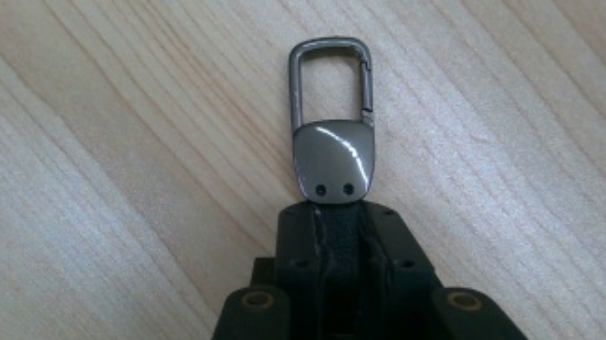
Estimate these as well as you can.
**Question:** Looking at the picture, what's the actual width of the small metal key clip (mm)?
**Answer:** 19 mm.

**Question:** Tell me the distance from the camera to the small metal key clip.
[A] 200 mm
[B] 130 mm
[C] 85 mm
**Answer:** [C] 85 mm

